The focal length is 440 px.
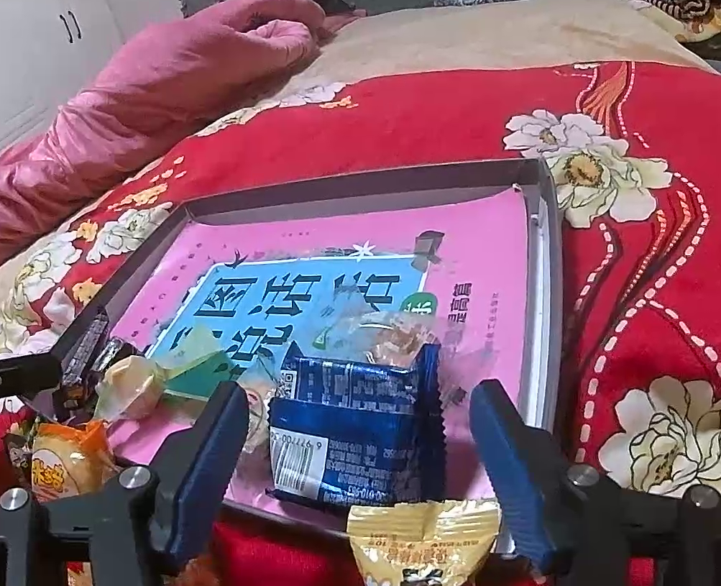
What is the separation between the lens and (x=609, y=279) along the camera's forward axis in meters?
0.181

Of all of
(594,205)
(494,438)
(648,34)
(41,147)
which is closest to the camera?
(494,438)

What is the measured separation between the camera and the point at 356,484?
0.430 feet

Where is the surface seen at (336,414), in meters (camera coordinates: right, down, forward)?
(-0.008, 0.040, 0.143)

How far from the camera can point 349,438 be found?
138mm

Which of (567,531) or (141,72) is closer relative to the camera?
(567,531)

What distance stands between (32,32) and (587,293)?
9.786 feet

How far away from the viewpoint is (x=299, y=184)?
32.4 centimetres

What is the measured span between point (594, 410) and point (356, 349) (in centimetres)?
9.6

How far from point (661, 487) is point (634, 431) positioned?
0.027m

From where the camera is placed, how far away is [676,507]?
0.212 ft

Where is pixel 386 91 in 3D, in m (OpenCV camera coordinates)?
(0.034, -0.266, 0.542)

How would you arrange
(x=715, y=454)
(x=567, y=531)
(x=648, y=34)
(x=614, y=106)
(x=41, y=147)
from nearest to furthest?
1. (x=567, y=531)
2. (x=715, y=454)
3. (x=614, y=106)
4. (x=648, y=34)
5. (x=41, y=147)

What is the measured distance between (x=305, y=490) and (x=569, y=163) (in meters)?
0.263

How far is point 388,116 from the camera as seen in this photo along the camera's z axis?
467 mm

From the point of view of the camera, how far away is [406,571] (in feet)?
0.311

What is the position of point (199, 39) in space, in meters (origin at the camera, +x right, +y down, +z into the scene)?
(-0.313, -0.486, 0.710)

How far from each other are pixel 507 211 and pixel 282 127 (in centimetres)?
36.6

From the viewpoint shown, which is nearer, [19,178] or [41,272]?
[41,272]

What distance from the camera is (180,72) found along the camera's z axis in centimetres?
70.3

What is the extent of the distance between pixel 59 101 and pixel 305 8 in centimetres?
181.0

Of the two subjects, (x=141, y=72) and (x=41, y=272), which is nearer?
(x=41, y=272)

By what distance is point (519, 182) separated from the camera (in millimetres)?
258
